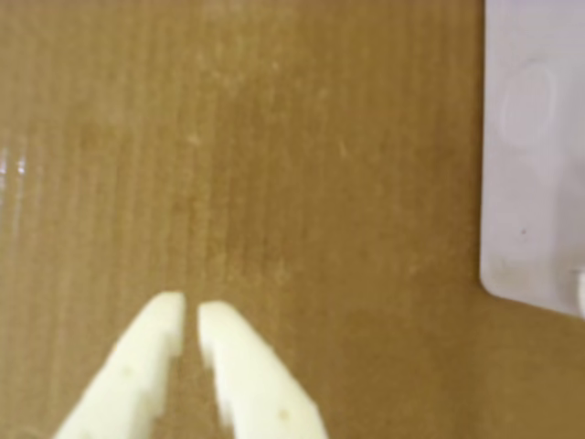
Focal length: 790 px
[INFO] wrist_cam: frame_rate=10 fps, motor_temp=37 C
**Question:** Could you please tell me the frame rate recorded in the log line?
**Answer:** The recorded frame rate is 10 fps.

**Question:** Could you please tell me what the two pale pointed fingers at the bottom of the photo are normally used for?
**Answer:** They are normally used for grasping and picking up objects.

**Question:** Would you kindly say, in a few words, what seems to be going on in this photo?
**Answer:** An empty gripper hovering over a surface

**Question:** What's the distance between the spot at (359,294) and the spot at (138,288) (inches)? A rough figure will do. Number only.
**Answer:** 2

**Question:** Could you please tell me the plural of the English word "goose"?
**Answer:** The plural is "geese"

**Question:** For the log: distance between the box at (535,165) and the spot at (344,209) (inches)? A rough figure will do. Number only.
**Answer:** 2

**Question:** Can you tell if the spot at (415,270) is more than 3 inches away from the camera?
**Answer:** yep

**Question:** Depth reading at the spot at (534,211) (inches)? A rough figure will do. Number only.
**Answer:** 6

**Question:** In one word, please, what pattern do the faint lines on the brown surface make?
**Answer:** Stripes

